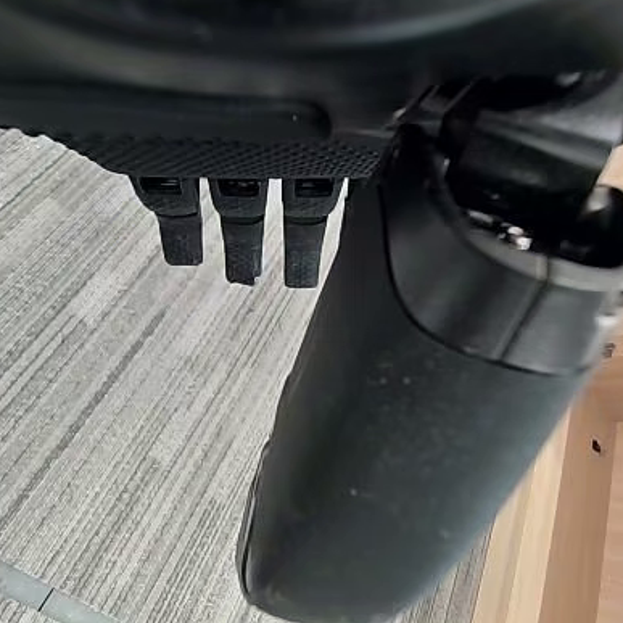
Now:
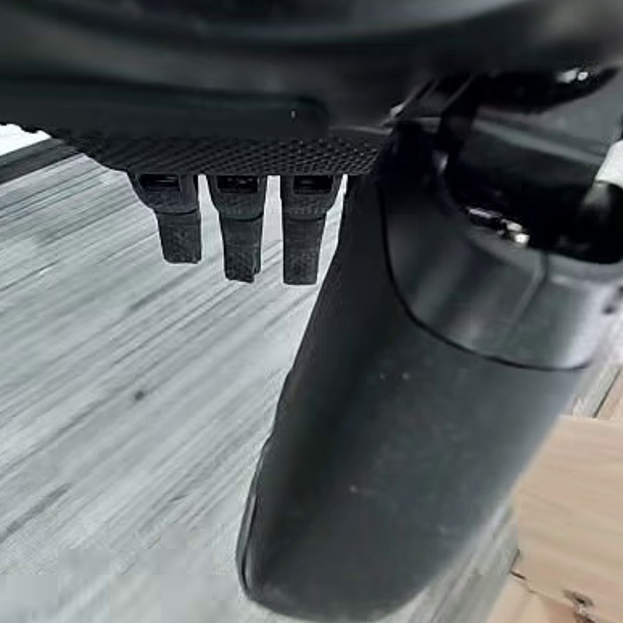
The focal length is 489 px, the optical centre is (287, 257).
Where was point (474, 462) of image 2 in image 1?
on the gripper
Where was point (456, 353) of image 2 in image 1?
on the gripper
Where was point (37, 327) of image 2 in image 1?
[111, 203]
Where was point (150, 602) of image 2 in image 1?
[268, 423]
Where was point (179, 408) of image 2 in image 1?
hidden
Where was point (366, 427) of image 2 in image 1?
on the gripper
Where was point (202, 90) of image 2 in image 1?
on the gripper
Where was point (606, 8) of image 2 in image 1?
on the gripper
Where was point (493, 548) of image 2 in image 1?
hidden
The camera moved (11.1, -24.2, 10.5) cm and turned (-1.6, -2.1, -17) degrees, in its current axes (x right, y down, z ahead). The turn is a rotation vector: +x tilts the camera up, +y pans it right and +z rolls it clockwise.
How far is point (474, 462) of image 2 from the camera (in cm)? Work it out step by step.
Same point in image 1: it moves with the camera, so can't triangulate
Estimated depth ≈ 6.3 cm
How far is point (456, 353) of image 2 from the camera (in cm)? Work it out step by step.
Same point in image 1: it moves with the camera, so can't triangulate
Estimated depth ≈ 5.7 cm
